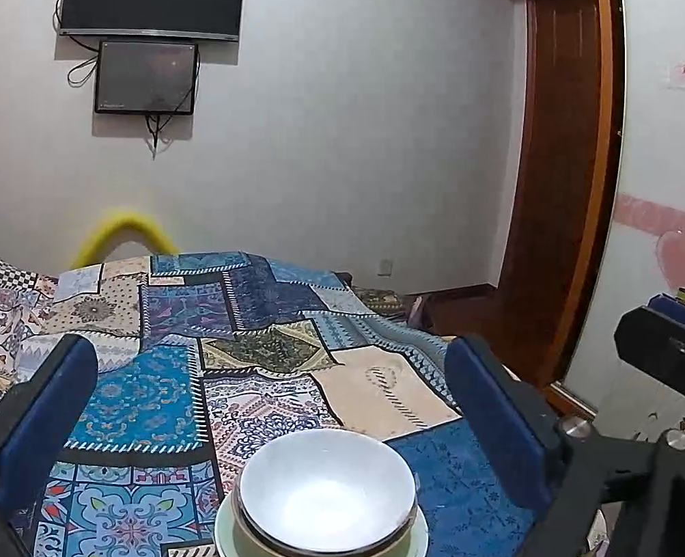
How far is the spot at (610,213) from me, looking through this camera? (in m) approximately 1.292 m
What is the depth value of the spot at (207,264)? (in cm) approximately 103.9 cm
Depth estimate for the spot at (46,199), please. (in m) approximately 1.360 m
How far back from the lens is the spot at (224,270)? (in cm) approximately 102.8 cm
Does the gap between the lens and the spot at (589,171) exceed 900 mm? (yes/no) yes
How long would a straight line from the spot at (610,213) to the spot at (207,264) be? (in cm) approximately 136.9 cm
